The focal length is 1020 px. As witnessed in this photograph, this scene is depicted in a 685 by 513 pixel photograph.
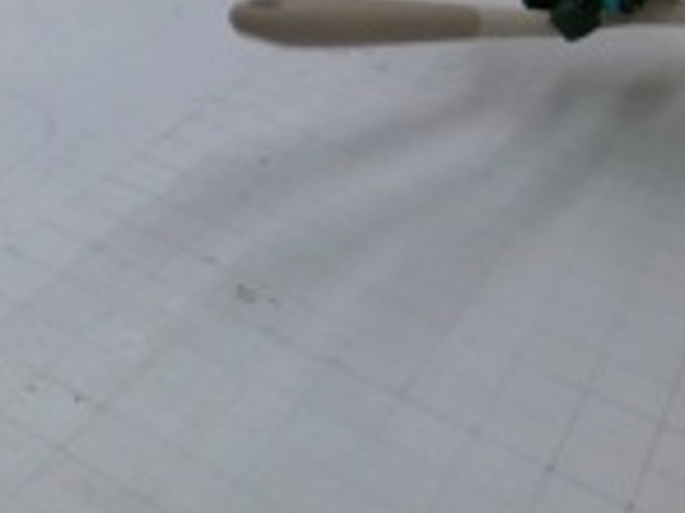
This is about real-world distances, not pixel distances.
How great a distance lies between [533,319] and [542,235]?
0.053 metres

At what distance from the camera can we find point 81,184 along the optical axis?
0.386 metres

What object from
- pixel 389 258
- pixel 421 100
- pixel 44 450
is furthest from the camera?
pixel 421 100

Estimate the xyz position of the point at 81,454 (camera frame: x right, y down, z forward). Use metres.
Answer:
(-0.075, 0.056, 0.284)

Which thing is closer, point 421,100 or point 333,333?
point 333,333

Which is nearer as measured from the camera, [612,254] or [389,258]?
[389,258]

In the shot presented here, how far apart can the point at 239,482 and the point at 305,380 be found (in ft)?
0.155

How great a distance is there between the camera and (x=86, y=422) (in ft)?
0.964

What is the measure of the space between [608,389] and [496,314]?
45 mm

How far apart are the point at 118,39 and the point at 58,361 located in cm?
22.3

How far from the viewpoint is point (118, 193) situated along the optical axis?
0.384 meters

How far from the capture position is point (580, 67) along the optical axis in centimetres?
53.9

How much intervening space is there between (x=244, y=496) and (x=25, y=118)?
0.692 ft

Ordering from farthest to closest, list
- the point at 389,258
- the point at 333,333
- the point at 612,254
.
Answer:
1. the point at 612,254
2. the point at 389,258
3. the point at 333,333

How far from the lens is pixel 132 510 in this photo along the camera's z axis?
27.3 centimetres

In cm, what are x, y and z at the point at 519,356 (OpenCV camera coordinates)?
(5.8, 3.3, 35.0)

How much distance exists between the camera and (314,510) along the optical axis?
0.284 m

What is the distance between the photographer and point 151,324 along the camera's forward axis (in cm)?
33.0

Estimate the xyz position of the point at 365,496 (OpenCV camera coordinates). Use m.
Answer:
(0.005, 0.067, 0.292)

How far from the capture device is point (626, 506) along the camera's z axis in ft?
1.008

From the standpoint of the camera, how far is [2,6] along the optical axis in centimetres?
49.5

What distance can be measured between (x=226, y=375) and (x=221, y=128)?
5.84 inches
